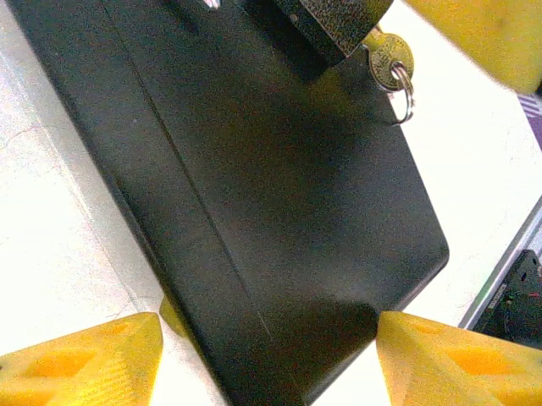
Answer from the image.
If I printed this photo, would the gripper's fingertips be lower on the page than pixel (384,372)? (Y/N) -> N.
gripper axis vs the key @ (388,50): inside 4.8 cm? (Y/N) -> N.
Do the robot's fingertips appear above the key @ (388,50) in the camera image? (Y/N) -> N.
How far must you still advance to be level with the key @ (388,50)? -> Roughly 4.0 cm.
